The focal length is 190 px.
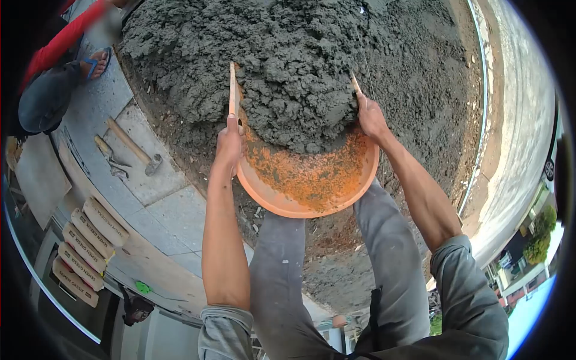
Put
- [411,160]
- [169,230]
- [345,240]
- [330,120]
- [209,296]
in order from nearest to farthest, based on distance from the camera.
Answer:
[209,296]
[411,160]
[330,120]
[169,230]
[345,240]

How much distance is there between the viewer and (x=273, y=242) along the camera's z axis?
451 mm

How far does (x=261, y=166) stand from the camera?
48.6 centimetres

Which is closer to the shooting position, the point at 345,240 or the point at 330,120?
the point at 330,120

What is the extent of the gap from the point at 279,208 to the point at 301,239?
134mm

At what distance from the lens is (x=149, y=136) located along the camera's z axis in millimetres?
506

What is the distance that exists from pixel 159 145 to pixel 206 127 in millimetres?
197

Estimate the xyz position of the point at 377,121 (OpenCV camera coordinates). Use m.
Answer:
(0.192, -0.126, 0.347)

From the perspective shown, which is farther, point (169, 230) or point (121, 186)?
point (169, 230)

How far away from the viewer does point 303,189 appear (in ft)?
1.694

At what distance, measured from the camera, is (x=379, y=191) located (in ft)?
1.534

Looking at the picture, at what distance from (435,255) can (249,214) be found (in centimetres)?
74.4

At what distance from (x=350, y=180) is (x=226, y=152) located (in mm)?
325

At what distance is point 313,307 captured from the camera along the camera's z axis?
175.9 centimetres

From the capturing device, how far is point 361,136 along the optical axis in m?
0.456

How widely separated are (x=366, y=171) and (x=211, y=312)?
45.1 cm

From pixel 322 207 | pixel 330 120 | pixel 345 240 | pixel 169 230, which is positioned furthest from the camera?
pixel 345 240

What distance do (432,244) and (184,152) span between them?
2.529 feet

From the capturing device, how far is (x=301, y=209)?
0.450m

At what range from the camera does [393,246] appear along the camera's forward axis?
12.89 inches

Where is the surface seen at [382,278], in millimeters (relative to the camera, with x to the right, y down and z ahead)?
(201, 208, 316)

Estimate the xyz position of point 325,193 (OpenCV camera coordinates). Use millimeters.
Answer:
(99, 34, 490)

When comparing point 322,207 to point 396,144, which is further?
point 322,207
